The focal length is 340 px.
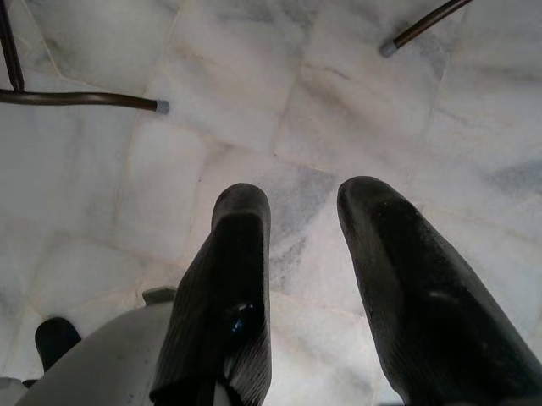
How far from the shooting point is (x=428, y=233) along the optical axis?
0.07 m

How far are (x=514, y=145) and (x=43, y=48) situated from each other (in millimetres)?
973

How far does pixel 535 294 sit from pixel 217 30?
82.0cm

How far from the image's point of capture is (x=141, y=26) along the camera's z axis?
2.275ft

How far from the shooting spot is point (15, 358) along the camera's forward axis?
24.55 inches

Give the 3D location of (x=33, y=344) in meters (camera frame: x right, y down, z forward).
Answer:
(-0.437, 0.265, 0.626)

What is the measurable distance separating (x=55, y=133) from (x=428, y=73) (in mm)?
754

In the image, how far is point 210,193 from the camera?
659mm

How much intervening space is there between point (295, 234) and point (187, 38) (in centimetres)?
45.2

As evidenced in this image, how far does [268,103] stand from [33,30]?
1.643ft

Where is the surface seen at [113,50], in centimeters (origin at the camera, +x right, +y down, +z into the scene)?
(-32.0, -30.4, 68.7)

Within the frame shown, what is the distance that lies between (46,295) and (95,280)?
0.09 m

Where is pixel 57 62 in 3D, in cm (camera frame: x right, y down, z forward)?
(-43.1, -27.9, 68.3)

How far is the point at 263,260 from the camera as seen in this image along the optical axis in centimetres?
6.7

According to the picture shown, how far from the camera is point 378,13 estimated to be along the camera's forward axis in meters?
0.70

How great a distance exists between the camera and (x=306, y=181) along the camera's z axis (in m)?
0.67

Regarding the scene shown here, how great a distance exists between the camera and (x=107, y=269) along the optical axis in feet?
2.10

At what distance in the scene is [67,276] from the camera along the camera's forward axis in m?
0.64
